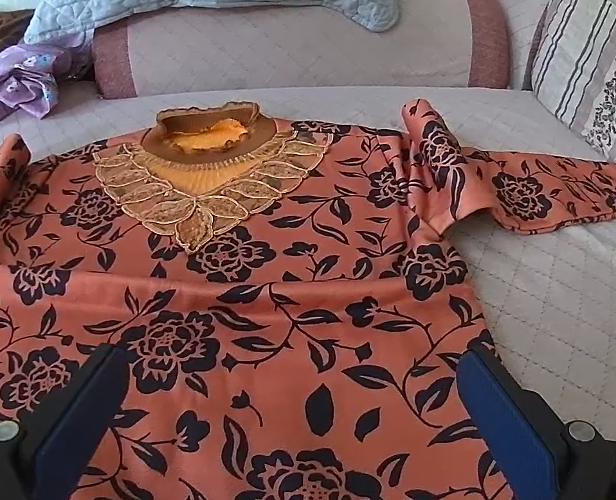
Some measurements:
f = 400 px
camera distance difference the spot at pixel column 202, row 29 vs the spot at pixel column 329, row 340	31 centimeters
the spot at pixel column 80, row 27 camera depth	52 centimeters
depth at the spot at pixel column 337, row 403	23 centimeters
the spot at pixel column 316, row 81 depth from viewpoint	64 centimeters
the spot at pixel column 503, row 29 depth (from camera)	62 centimeters
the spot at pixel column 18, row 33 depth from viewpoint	67 centimeters
